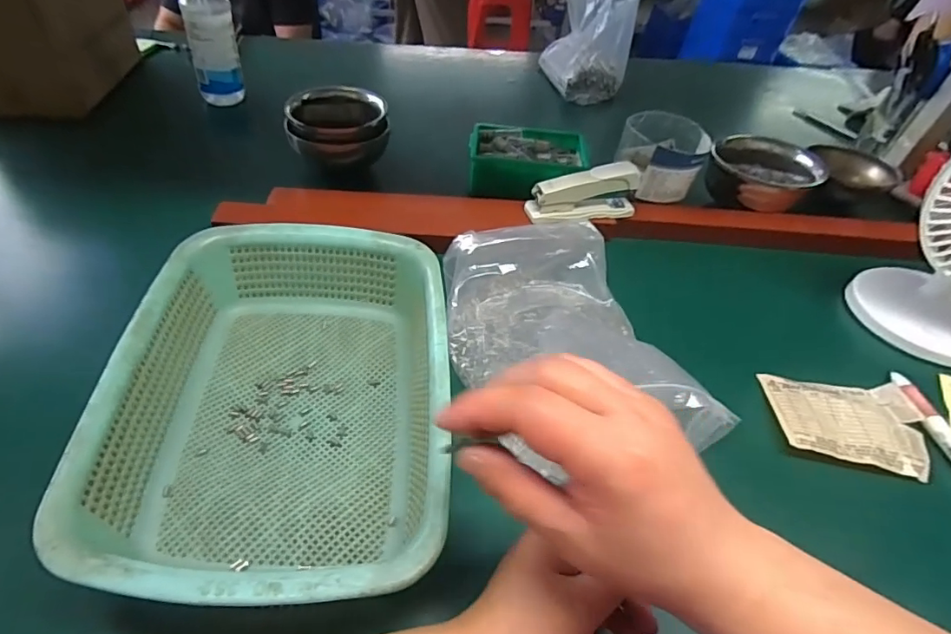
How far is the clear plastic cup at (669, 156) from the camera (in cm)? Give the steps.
Edges: (614, 155), (709, 154)
Physical span ≈ 11.6 cm
Span in the image = sqrt((709 - 614)^2 + (155 - 154)^2) = 95 px
Focal length ≈ 500 px
Depth = focal length * physical span / span in the image = 500 * 11.6 / 95 = 61.1 cm
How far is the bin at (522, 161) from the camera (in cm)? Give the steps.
Edges: (470, 158), (590, 167)
Physical span ≈ 15.8 cm
Span in the image = sqrt((590 - 470)^2 + (167 - 158)^2) = 120 px
Depth = focal length * physical span / span in the image = 500 * 15.8 / 120 = 65.8 cm
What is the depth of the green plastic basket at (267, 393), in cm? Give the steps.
Edges: (37, 507), (449, 504)
Physical span ≈ 29.8 cm
Span in the image = sqrt((449 - 37)^2 + (507 - 504)^2) = 412 px
Depth = focal length * physical span / span in the image = 500 * 29.8 / 412 = 36.2 cm
